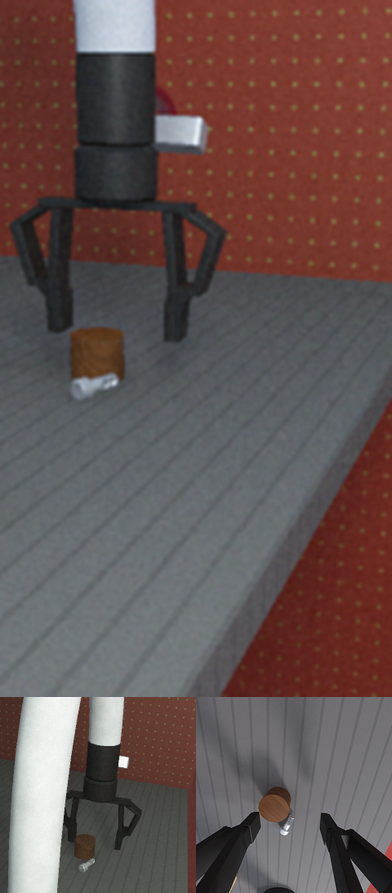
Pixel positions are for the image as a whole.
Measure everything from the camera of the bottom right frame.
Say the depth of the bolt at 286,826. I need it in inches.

7.2 inches

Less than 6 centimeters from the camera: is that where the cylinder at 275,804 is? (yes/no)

no

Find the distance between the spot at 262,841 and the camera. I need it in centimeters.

21.2 centimeters

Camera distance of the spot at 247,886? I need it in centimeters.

26.1 centimeters

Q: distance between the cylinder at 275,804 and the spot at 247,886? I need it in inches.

9.7 inches

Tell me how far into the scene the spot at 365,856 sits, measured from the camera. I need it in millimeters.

89 millimeters

